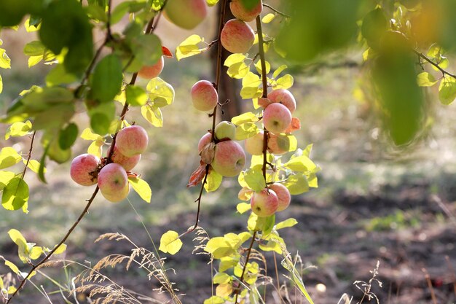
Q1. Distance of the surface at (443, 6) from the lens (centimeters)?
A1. 84.5

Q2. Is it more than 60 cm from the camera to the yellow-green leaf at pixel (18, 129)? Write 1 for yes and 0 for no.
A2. 1

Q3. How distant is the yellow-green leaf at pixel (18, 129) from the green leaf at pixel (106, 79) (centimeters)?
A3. 58.7

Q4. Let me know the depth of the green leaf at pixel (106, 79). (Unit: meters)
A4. 1.040

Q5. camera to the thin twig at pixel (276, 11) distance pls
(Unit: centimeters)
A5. 150.2

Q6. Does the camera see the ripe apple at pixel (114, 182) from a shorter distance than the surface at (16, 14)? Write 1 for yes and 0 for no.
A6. 0

